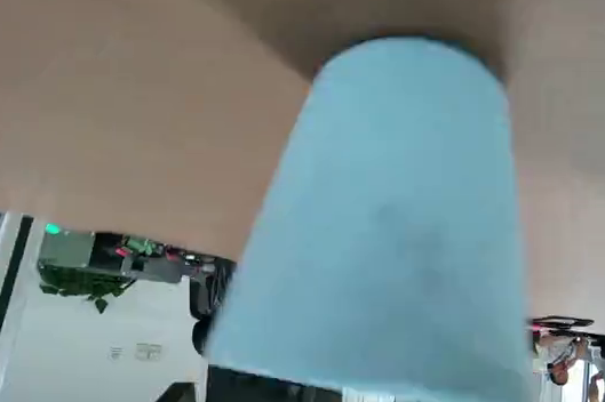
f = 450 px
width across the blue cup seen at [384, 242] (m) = 0.059
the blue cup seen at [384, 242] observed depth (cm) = 8.3
